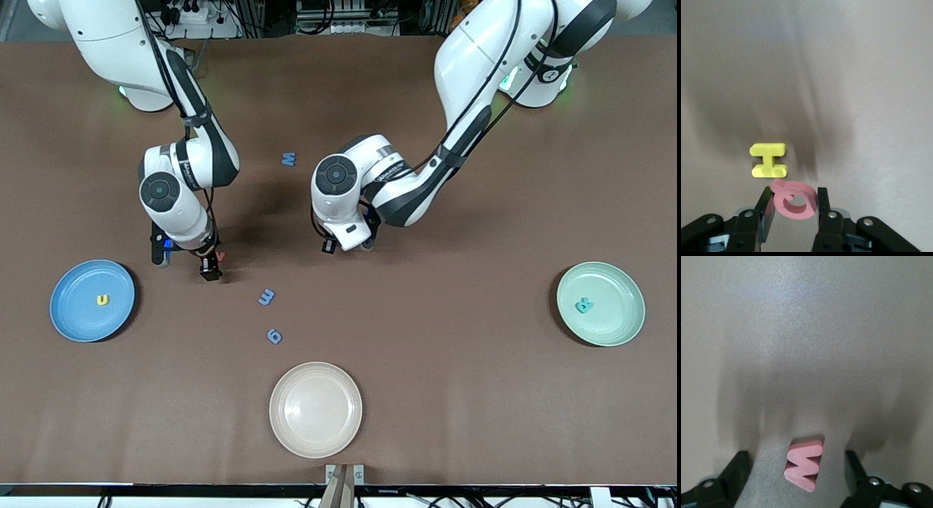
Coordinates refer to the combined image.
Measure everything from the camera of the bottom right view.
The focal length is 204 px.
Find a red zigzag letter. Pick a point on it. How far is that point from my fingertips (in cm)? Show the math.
Where the fingertips would meet: at (796, 456), depth ~ 16.4 cm
Red zigzag letter: at (804, 464), depth ~ 14.1 cm
Ahead = object depth - fingertip depth = 14.1 - 16.4 = -2.3 cm
Right of the fingertips ~ 0.7 cm
Down from the fingertips ~ -0.3 cm
Distance = sqrt(ahead**2 + right**2 + down**2) = sqrt((-2.3)**2 + 0.7**2 + (-0.3)**2) = 2.4 cm
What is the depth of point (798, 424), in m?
0.146
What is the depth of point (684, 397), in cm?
14.6
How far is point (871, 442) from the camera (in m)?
0.146
